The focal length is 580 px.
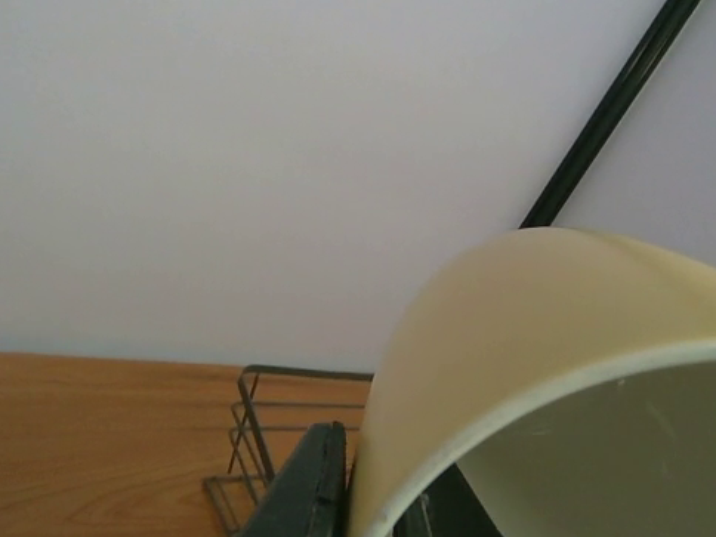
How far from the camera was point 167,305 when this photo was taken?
2.094ft

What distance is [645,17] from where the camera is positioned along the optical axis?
2.575ft

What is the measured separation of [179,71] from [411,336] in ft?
1.56

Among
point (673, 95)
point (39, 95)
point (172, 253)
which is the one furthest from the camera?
point (673, 95)

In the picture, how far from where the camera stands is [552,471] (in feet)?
0.44

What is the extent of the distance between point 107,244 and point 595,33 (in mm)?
659

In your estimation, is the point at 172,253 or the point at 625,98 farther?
the point at 625,98

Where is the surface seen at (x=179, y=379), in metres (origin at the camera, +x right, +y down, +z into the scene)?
(-0.203, 0.126, 0.665)

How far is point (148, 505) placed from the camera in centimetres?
49.8

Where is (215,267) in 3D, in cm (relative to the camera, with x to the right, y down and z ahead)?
(-15.8, -0.2, 64.4)

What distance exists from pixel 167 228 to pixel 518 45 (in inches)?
18.34

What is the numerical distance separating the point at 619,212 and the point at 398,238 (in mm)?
332

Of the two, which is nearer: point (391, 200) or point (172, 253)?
point (172, 253)

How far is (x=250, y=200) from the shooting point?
61.8 cm

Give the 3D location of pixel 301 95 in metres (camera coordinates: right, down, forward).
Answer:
(-0.057, -0.175, 0.579)

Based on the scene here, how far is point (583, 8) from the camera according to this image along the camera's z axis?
0.71 metres

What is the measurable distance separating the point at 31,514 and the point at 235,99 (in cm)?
38.4

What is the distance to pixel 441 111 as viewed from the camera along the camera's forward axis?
0.69 meters

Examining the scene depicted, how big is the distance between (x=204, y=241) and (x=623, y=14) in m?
0.62

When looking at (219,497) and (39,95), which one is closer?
(39,95)

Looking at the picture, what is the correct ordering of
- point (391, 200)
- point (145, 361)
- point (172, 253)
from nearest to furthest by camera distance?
point (172, 253) < point (145, 361) < point (391, 200)

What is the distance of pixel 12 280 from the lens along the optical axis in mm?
532

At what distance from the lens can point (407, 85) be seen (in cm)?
64.1
